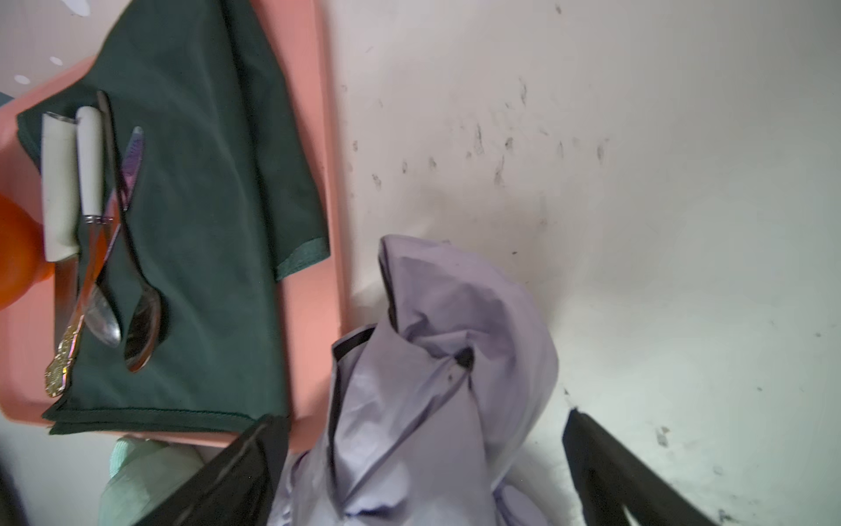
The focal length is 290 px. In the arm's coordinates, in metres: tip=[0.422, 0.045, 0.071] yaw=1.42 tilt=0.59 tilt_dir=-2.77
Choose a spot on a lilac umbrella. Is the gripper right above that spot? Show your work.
Lilac umbrella: at (432, 340)
Going straight down, the gripper lands at: (423, 428)
Offset right in the picture ≈ 0.003 m
Offset up in the picture ≈ 0.026 m
Picture right, in the arm's axes = (cos(yaw), sin(yaw)) = (cos(1.42), sin(1.42)) = (0.150, 0.989)
Picture up, in the arm's axes = (-sin(yaw), cos(yaw)) = (-0.989, 0.150)
Move = offset right × picture right + offset up × picture up = 0.003 × (0.150, 0.989) + 0.026 × (-0.989, 0.150) = (-0.025, 0.007) m
New position = tip + move = (0.422, 0.045) + (-0.025, 0.007) = (0.397, 0.052) m
Length of the move = √((-0.025)² + 0.007²) = 0.026 m
Lined up (within 0.02 m)? 0.026 ≥ 0.02, so no
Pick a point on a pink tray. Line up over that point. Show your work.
Pink tray: at (292, 27)
Going straight down, the gripper lands at: (423, 428)
Offset right in the picture ≈ -0.101 m
Offset up in the picture ≈ 0.184 m
Picture right, in the arm's axes = (cos(yaw), sin(yaw)) = (cos(1.42), sin(1.42)) = (0.150, 0.989)
Picture up, in the arm's axes = (-sin(yaw), cos(yaw)) = (-0.989, 0.150)
Move = offset right × picture right + offset up × picture up = -0.101 × (0.150, 0.989) + 0.184 × (-0.989, 0.150) = (-0.197, -0.072) m
New position = tip + move = (0.422, 0.045) + (-0.197, -0.072) = (0.225, -0.027) m
Length of the move = √((-0.197)² + (-0.072)²) = 0.210 m
Already lined up (within 0.02 m)? 0.210 ≥ 0.02, so no
